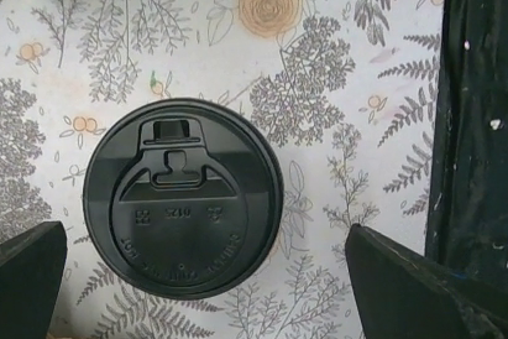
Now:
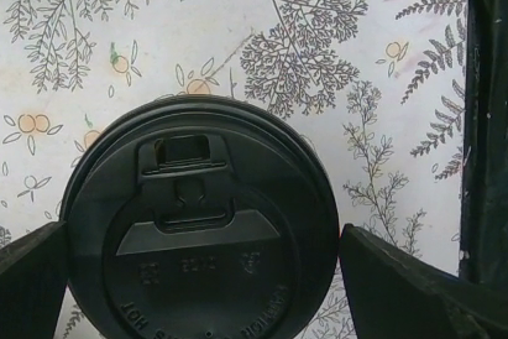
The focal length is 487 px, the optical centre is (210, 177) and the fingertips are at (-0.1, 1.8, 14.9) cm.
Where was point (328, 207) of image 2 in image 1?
[271, 178]
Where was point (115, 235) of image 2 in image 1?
[121, 187]
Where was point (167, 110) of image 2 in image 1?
[167, 105]
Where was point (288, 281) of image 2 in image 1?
[240, 232]
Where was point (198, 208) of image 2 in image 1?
[180, 173]
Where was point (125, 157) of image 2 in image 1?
[132, 131]
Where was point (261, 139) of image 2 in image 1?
[227, 125]
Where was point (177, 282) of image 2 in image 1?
[161, 225]
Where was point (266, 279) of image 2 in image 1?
[225, 228]
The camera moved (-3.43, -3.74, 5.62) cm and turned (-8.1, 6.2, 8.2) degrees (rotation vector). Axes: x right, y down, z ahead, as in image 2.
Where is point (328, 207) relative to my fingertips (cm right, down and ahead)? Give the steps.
Same point in image 1: (271, 178)
Lens distortion: small
Corrected for the turn = (271, 178) rotated by (8.1, -6.2, -8.2) degrees = (213, 104)
Shift in x = 213 − 328 = -115 px
Pixels from centre = 213 − 210 = 3 px
Depth = (focal length × move right − pixels from centre × move ahead) ÷ shift = (487 × (-3.43) − 3 × 5.62) ÷ (-115) = (-1670.41 − 16.86) ÷ (-115) = -1687.27 ÷ (-115) = 14.7 cm
Right of the camera = (x − centre x) × depth ÷ focal length = (328 − 210) × 14.7 ÷ 487 = 3.6 cm
Down from the camera = (y − centre y) × depth ÷ focal length = (207 − 177) × 14.7 ÷ 487 = 0.9 cm
Offset = (right, down, depth) − fingertips = (3.6, 0.9, 14.7) − (-0.1, 1.8, 14.9) = (3.7, -0.9, -0.2) cm
Between the fingers? maybe
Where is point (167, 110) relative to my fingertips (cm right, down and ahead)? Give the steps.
Same point in image 1: (167, 105)
Lens distortion: small
Corrected for the turn = (167, 105) rotated by (8.1, -6.2, -8.2) degrees = (96, 42)
Shift in x = 96 − 167 = -71 px
Pixels from centre = 96 − 210 = -114 px
Depth = (focal length × move right − pixels from centre × move ahead) ÷ shift = (487 × (-3.43) − (-114) × 5.62) ÷ (-71) = (-1670.41 − (-640.68)) ÷ (-71) = -1029.73 ÷ (-71) = 14.5 cm
Right of the camera = (x − centre x) × depth ÷ focal length = (167 − 210) × 14.5 ÷ 487 = -1.3 cm
Down from the camera = (y − centre y) × depth ÷ focal length = (110 − 177) × 14.5 ÷ 487 = -2.0 cm
Offset = (right, down, depth) − fingertips = (-1.3, -2.0, 14.5) − (-0.1, 1.8, 14.9) = (-1.2, -3.8, -0.4) cm
Between the fingers? no
